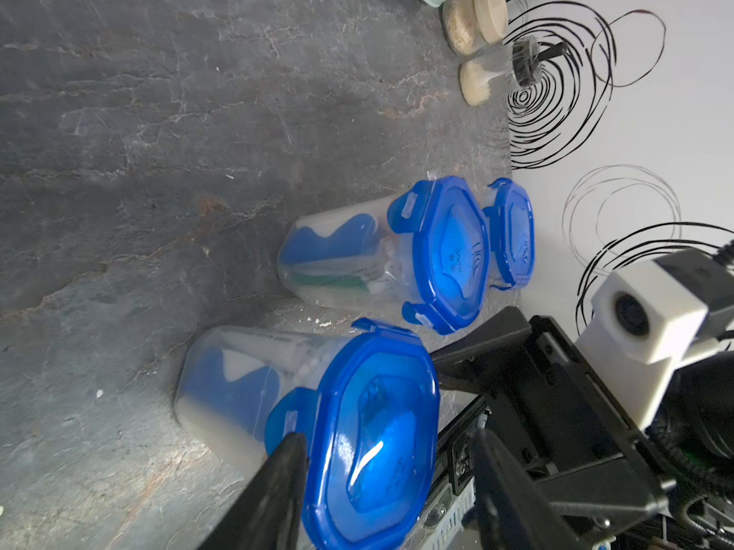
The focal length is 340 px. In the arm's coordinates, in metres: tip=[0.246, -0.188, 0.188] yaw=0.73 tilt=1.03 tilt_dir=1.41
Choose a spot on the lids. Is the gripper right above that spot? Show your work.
Lids: at (452, 252)
Going straight down, the gripper lands at: (151, 358)
Error right in the image ≈ 0.099 m
Error up in the image ≈ 0.058 m
Image right, in the arm's axes = (cos(yaw), sin(yaw)) = (cos(0.73), sin(0.73)) = (0.745, 0.667)
Image up, in the arm's axes = (-sin(yaw), cos(yaw)) = (-0.667, 0.745)
Move = error right * image right + error up * image up = 0.099 * (0.745, 0.667) + 0.058 * (-0.667, 0.745) = (0.035, 0.109) m
Target = tip + move = (0.246, -0.188) + (0.035, 0.109) = (0.281, -0.079) m
Distance to move = sqrt(0.035^2 + 0.109^2) = 0.114 m
Lined up (within 0.02 m)? 0.114 >= 0.02, so no
